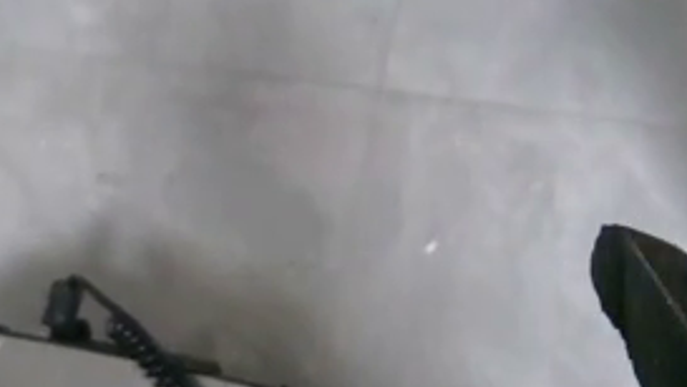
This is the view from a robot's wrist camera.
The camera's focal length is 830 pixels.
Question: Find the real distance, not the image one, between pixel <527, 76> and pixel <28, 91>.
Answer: Taking depth into account, pixel <527, 76> and pixel <28, 91> are 51.6 cm apart.

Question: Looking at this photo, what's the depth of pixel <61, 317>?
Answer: From the lens, pixel <61, 317> is about 59.4 cm away.

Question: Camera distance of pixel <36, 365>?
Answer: In camera coordinates, pixel <36, 365> has a depth of 55.1 cm.

